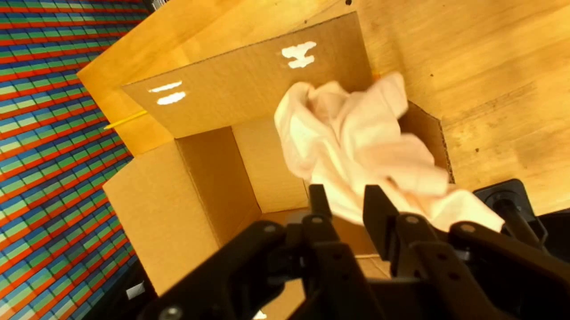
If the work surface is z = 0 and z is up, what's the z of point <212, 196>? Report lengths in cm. It's 14.0 centimeters up.
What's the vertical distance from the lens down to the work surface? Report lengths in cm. It's 55.0 centimeters up.
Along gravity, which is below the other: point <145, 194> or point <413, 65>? Point <413, 65> is lower.
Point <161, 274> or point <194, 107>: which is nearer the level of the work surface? Point <194, 107> is lower.
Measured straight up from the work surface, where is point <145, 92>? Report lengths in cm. It's 24.0 centimeters up.
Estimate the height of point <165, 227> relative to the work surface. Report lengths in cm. It's 21.9 centimeters up.
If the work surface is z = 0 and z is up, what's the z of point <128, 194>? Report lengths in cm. It's 23.5 centimeters up.
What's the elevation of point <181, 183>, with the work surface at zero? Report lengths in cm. Its height is 18.2 centimeters.
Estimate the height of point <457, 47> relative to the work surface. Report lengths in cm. Its height is 0.0 centimeters.
